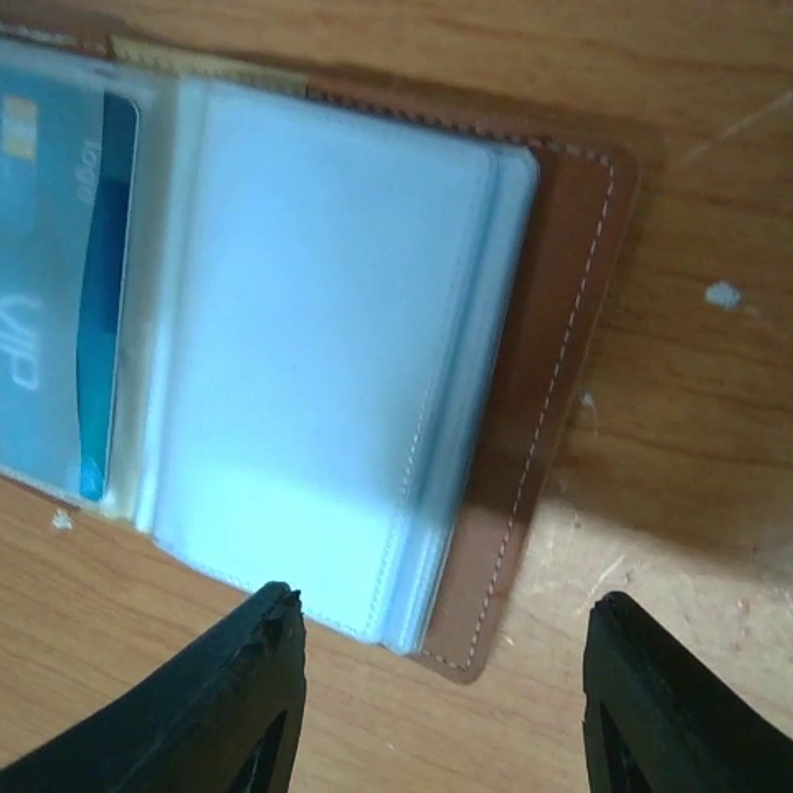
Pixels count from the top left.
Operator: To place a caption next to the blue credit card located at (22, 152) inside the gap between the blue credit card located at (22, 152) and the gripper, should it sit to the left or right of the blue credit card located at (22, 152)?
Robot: right
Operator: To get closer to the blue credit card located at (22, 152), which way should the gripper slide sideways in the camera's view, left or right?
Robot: left
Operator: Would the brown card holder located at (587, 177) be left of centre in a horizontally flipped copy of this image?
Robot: yes
